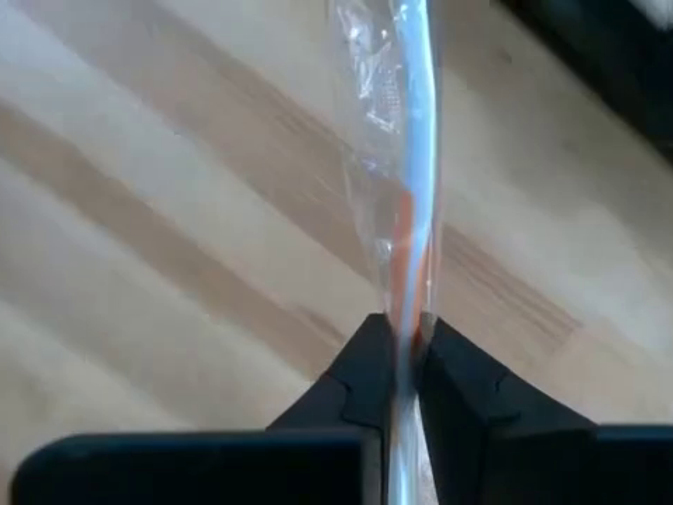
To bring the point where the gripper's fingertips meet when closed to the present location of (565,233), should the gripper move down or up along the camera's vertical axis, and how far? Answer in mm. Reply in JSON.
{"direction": "up", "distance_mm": 25}

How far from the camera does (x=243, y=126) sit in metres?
0.149

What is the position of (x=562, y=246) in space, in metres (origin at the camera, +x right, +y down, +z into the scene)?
(0.078, -0.002, 0.152)

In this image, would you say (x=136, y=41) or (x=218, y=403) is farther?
(x=218, y=403)

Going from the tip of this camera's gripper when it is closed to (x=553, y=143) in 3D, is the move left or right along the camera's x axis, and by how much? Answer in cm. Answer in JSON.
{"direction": "right", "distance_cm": 5.4}

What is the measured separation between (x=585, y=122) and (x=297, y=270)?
107 mm

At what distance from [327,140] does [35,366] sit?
132mm

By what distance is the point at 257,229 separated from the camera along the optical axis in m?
0.156

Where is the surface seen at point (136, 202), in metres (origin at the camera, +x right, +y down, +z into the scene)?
(-0.066, -0.017, 0.155)

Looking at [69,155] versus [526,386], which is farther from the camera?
[69,155]

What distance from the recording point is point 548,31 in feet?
0.445

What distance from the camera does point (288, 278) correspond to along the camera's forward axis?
0.521 feet

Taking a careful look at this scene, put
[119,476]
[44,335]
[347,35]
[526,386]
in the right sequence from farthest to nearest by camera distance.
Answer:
[44,335] > [347,35] > [526,386] > [119,476]

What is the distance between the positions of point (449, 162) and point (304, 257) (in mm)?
58

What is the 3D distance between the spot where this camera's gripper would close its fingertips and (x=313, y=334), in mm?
61

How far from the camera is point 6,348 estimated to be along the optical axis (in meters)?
0.167

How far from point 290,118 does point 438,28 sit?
0.176 feet

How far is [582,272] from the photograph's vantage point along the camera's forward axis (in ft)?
0.504

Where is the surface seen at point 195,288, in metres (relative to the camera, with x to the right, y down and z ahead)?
(-0.049, 0.012, 0.161)

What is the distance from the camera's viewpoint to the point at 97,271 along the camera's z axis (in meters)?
0.161

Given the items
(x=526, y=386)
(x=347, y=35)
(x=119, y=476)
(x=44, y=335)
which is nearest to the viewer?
(x=119, y=476)

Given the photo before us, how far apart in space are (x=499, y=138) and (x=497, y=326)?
65 millimetres

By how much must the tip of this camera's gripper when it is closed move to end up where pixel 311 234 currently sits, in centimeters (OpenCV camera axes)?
(-2.5, -2.4, 4.7)

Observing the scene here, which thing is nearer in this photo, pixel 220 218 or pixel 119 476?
pixel 119 476

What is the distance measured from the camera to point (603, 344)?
0.159m

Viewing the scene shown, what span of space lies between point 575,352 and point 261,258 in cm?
11.7

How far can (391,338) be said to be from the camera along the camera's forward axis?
0.297 feet
